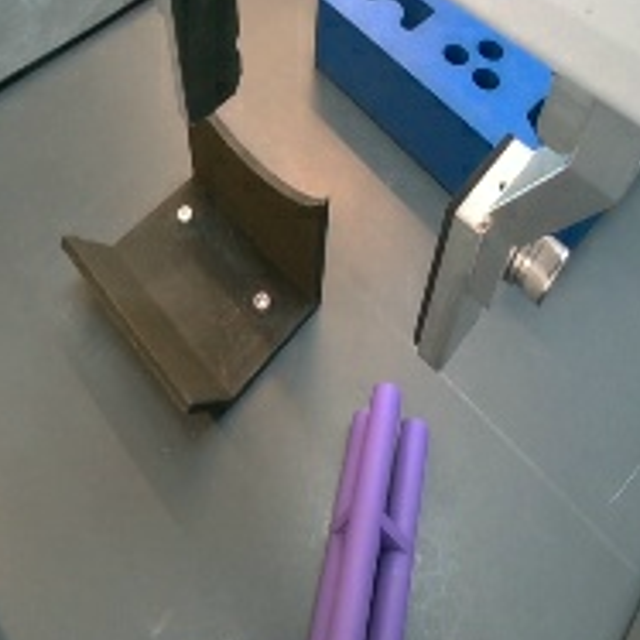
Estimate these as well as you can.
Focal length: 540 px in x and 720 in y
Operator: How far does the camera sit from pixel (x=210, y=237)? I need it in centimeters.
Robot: ~35.3 cm
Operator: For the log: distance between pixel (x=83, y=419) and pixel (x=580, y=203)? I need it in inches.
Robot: ~11.1 in
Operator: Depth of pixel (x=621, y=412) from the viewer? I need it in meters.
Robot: ~0.328 m
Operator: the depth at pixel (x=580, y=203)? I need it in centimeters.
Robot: ~9.1 cm
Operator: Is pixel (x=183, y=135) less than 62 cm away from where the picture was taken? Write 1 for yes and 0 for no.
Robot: 1
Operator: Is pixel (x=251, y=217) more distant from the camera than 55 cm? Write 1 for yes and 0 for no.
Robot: 0
